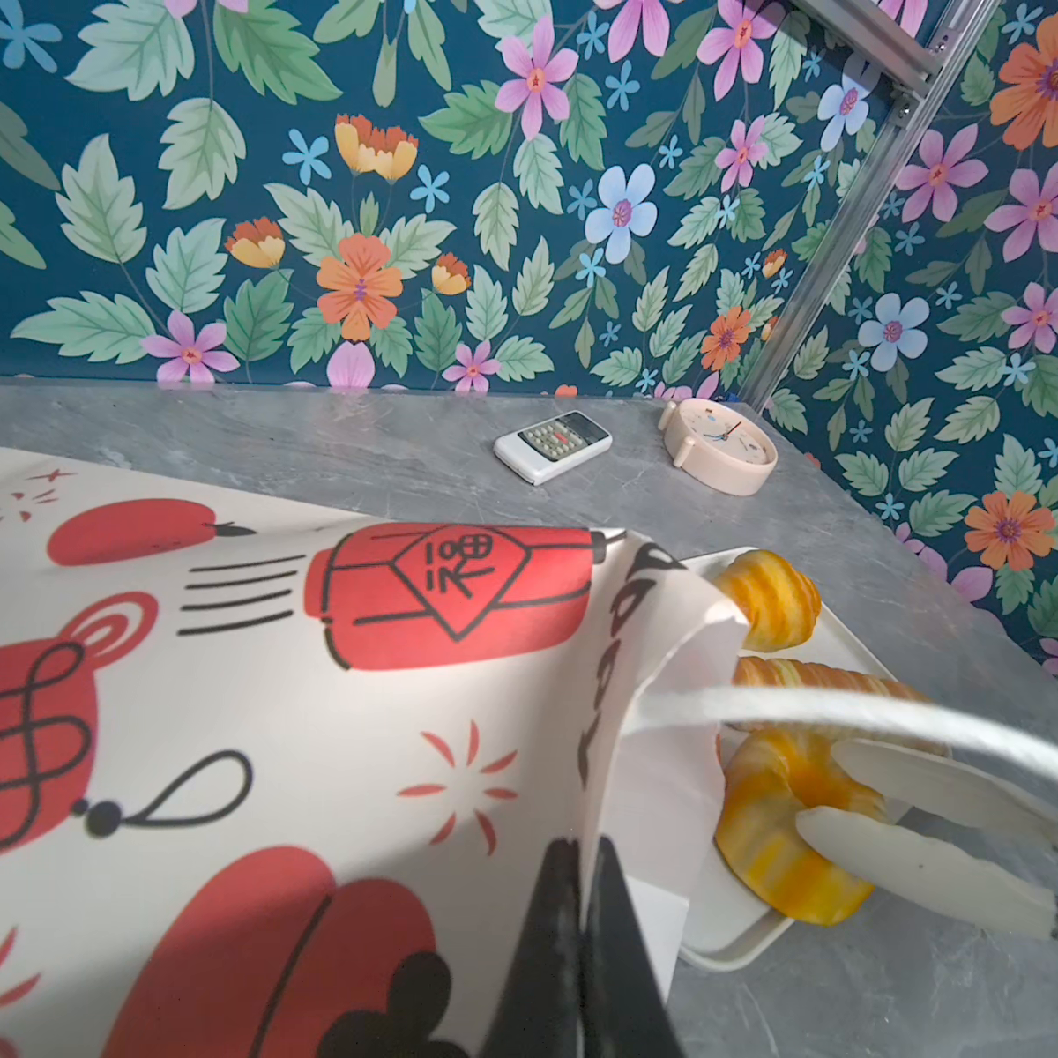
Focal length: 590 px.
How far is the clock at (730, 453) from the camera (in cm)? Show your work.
Physical size: about 13.1 cm
Endpoints: (663, 412), (767, 476)
Size in the image = sqrt((767 - 663)^2 + (476 - 412)^2) = 122 px
Depth = focal length * physical size / size in the image = 590 * 13.1 / 122 = 63.4 cm
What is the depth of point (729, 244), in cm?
70.3
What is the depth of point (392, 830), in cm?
11.6
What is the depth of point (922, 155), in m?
0.71
